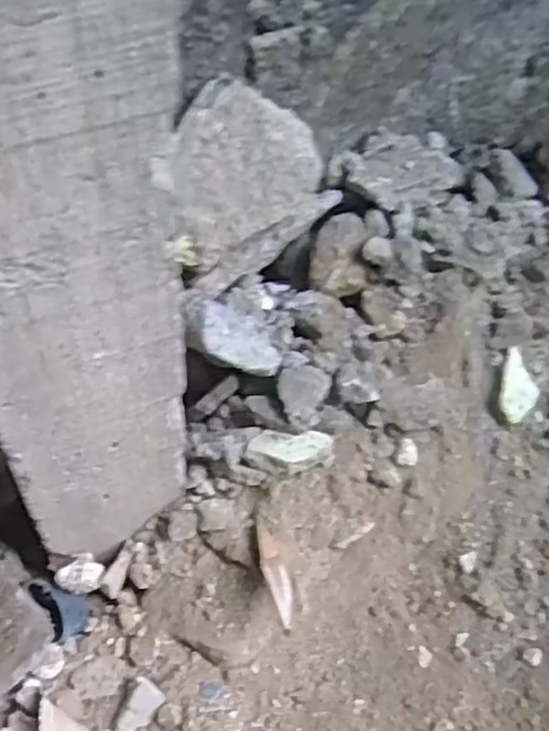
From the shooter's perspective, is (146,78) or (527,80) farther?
(527,80)

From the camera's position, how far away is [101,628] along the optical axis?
55.2 cm

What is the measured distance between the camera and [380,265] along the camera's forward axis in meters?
0.577

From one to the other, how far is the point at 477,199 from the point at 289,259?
5.83 inches

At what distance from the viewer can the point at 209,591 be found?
21.25 inches

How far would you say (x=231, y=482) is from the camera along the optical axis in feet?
1.813

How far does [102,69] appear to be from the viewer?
299 millimetres

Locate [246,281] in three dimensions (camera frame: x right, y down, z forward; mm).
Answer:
(-23, -60, 555)

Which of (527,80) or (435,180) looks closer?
(435,180)

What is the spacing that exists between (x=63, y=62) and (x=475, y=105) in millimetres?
433

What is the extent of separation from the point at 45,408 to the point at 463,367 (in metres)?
0.326

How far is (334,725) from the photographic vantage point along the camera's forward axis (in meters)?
0.536

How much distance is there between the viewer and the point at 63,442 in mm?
452

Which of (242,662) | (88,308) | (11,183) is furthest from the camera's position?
(242,662)

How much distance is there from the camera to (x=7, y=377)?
1.269ft

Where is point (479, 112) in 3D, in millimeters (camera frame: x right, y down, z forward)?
(159, -196, 649)

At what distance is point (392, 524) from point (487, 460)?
3.49 inches

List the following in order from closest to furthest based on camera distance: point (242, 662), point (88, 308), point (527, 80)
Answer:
point (88, 308)
point (242, 662)
point (527, 80)

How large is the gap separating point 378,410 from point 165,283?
23.0 cm

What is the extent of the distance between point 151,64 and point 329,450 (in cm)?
31.8

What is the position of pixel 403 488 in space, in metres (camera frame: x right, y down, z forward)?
(0.101, 0.099, 0.573)

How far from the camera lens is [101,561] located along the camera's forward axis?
0.567m

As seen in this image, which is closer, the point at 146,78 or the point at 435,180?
the point at 146,78
